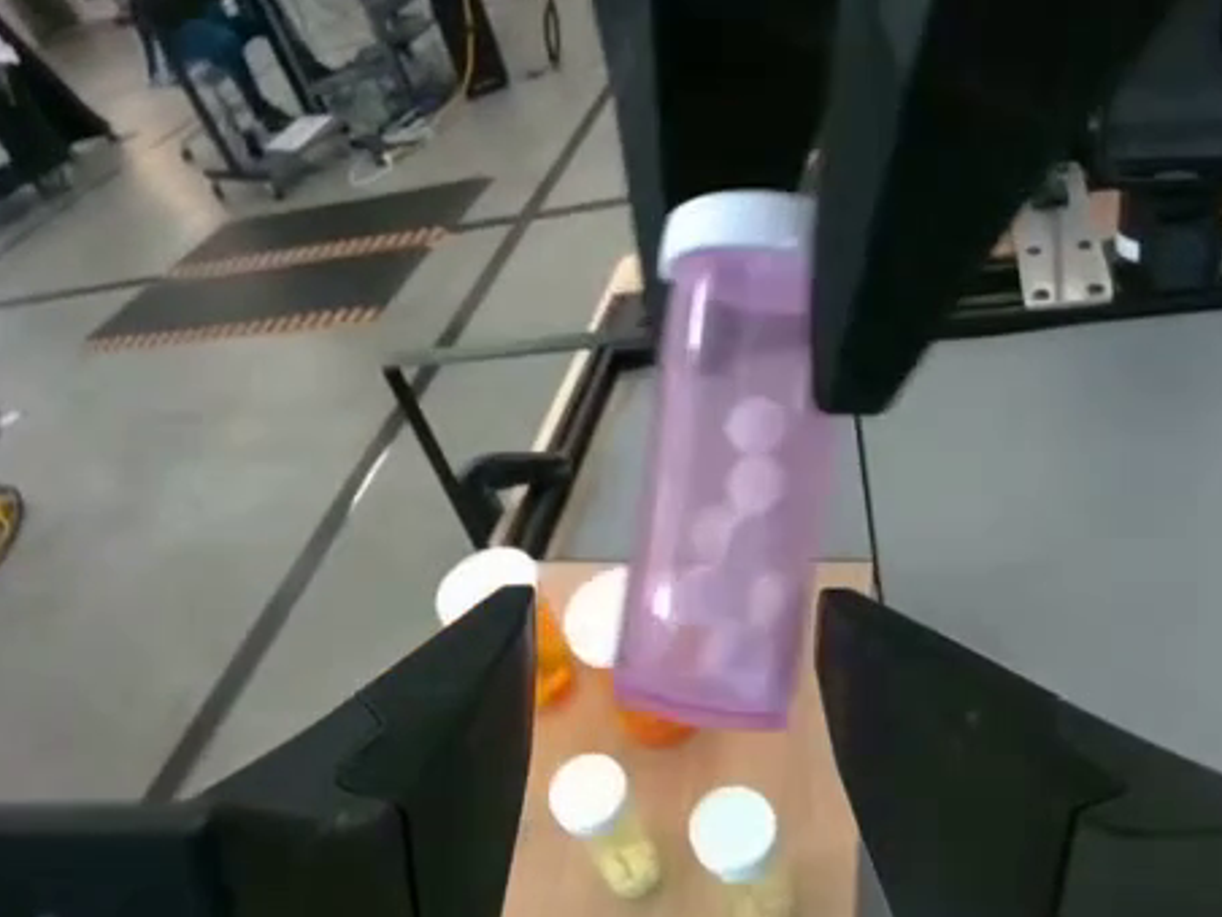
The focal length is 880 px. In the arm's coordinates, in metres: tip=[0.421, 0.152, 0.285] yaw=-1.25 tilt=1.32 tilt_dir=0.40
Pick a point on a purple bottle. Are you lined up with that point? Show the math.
Purple bottle: at (720, 574)
Going straight down, the gripper lands at: (680, 624)
Error right in the image ≈ 0.006 m
Error up in the image ≈ -0.003 m
Image right, in the arm's axes = (cos(yaw), sin(yaw)) = (cos(-1.25), sin(-1.25)) = (0.315, -0.949)
Image up, in the arm's axes = (-sin(yaw), cos(yaw)) = (0.949, 0.315)
Move = error right × image right + error up × image up = 0.006 × (0.315, -0.949) + (-0.003) × (0.949, 0.315) = (-0.001, -0.007) m
Target = tip + move = (0.421, 0.152) + (-0.001, -0.007) = (0.420, 0.145) m
Distance to move = √((-0.001)² + (-0.007)²) = 0.007 m
Lined up (within 0.02 m)? 0.007 < 0.02, so yes
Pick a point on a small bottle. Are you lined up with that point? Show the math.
Small bottle: at (588, 785)
Going straight down, the gripper lands at: (680, 624)
Error right in the image ≈ -0.063 m
Error up in the image ≈ 0.098 m (as if seen from straight overhead; perspective puts the point's pixel below the landing spot)
Image right, in the arm's axes = (cos(yaw), sin(yaw)) = (cos(-1.25), sin(-1.25)) = (0.315, -0.949)
Image up, in the arm's axes = (-sin(yaw), cos(yaw)) = (0.949, 0.315)
Move = error right × image right + error up × image up = -0.063 × (0.315, -0.949) + 0.098 × (0.949, 0.315) = (0.073, 0.091) m
Target = tip + move = (0.421, 0.152) + (0.073, 0.091) = (0.494, 0.243) m
Distance to move = √(0.073² + 0.091²) = 0.117 m
Lined up (within 0.02 m)? 0.117 ≥ 0.02, so no
